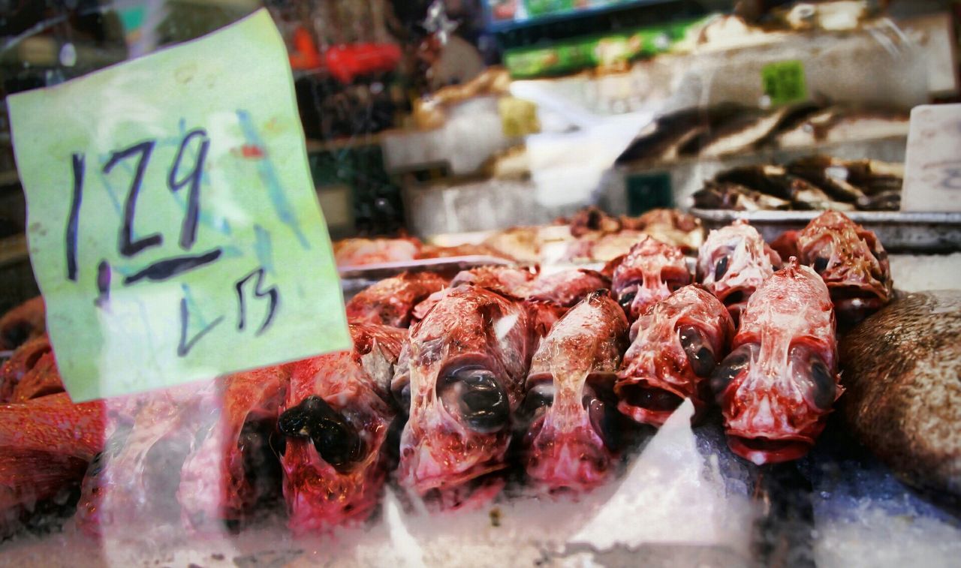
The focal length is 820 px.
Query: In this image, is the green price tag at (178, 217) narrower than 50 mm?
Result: no
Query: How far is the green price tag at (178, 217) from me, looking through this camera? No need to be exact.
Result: 319 mm
